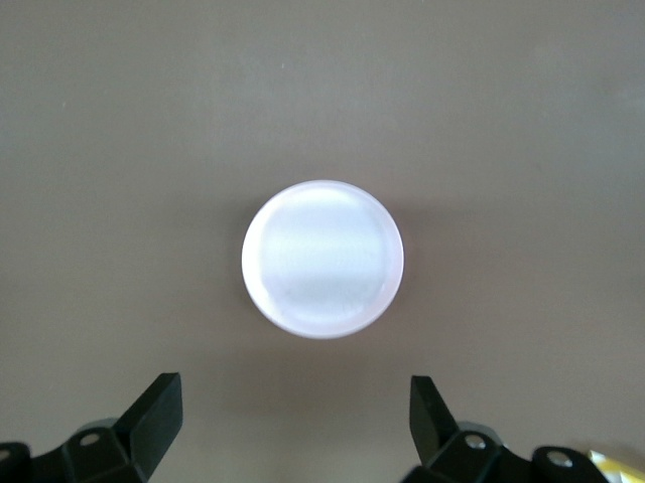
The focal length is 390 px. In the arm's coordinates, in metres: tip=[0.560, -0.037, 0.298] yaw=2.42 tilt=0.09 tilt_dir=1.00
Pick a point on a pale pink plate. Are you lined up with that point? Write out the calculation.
Pale pink plate: pixel (323, 258)
Where the gripper would land: (309, 242)
Offset right in the picture ≈ 0.015 m
Offset up in the picture ≈ -0.019 m
Picture right, in the arm's axes = (cos(yaw), sin(yaw)) = (cos(2.42), sin(2.42)) = (-0.751, 0.661)
Picture up, in the arm's axes = (-sin(yaw), cos(yaw)) = (-0.661, -0.751)
Move = offset right * picture right + offset up * picture up = 0.015 * (-0.751, 0.661) + (-0.019) * (-0.661, -0.751) = (0.001, 0.024) m
New position = tip + move = (0.560, -0.037) + (0.001, 0.024) = (0.561, -0.013) m
Distance to move = sqrt(0.001^2 + 0.024^2) = 0.024 m
Lined up (within 0.02 m)? 0.024 >= 0.02, so no
